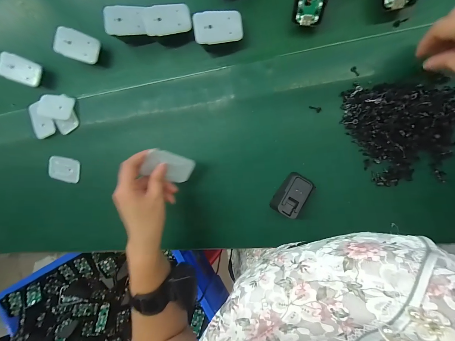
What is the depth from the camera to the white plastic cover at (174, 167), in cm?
30.9
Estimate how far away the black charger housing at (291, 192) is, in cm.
32.1
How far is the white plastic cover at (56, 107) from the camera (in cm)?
38.9
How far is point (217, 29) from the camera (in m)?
0.30
